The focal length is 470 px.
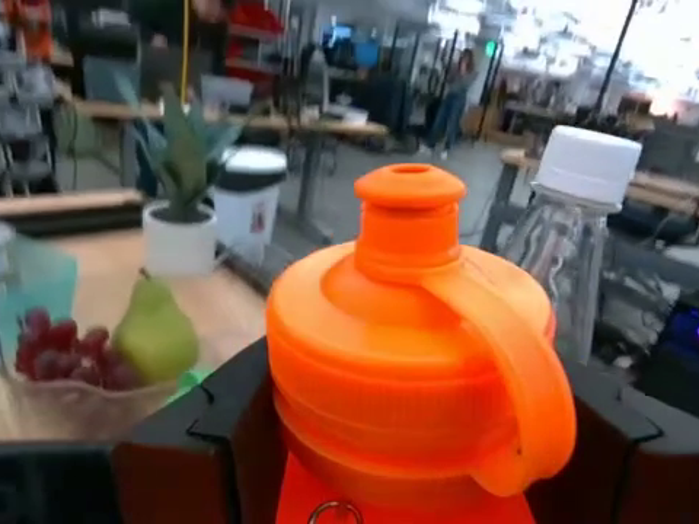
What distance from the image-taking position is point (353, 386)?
0.064m

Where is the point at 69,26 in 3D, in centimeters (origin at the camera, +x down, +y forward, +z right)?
(-103.6, 204.6, -123.6)

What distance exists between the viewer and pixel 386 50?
16.120ft

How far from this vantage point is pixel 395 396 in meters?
0.062

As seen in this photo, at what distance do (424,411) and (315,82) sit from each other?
3162 millimetres

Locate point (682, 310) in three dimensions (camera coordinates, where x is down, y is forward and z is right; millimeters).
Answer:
(192, 1844, 1307)

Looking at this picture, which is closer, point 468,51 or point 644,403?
point 644,403

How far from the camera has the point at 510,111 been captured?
4929 mm

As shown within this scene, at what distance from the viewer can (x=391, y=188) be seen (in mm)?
71

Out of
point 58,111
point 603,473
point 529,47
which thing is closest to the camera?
point 603,473

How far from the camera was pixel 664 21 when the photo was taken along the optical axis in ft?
12.213

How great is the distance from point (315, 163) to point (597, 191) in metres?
3.019

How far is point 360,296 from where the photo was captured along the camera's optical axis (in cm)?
7.3

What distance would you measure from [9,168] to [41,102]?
0.296 metres

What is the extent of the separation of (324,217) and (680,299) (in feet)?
7.132

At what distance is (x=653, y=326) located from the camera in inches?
86.47

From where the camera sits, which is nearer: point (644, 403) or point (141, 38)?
point (644, 403)

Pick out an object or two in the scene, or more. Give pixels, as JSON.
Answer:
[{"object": "clear bottle", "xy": [575, 219]}]
